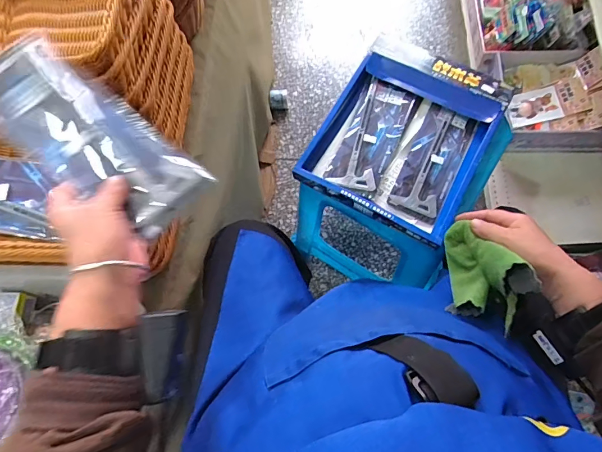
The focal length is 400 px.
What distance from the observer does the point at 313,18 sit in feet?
4.830

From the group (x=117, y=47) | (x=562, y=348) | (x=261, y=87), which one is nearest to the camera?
(x=562, y=348)

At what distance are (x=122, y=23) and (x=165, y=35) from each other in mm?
110

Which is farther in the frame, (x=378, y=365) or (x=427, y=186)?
(x=427, y=186)

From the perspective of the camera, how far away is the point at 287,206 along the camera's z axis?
3.880 feet

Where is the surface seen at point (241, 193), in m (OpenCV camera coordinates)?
(-0.135, -0.074, 0.941)

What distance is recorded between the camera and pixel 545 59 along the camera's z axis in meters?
1.104

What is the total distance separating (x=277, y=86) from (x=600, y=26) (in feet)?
3.038

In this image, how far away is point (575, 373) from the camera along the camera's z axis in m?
0.393

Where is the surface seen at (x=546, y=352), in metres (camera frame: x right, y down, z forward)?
(0.269, 0.138, 0.419)

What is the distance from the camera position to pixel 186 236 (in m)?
0.720

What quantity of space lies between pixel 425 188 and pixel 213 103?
458 millimetres

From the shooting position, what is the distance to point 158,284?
66.0 cm

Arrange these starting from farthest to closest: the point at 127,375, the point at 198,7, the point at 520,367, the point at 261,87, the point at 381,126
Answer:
the point at 261,87 → the point at 198,7 → the point at 381,126 → the point at 520,367 → the point at 127,375

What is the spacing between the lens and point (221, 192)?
2.707 feet

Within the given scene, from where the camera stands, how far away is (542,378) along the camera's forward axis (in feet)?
1.298

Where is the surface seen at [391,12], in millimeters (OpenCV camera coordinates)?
(343, -807, 1496)

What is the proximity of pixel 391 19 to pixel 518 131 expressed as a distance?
0.704m

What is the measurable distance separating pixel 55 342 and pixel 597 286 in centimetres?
48.2

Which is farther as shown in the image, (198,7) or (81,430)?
(198,7)

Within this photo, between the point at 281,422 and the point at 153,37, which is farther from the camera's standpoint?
the point at 153,37

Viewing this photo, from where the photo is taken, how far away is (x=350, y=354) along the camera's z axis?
344 millimetres

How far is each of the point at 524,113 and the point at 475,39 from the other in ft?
0.975
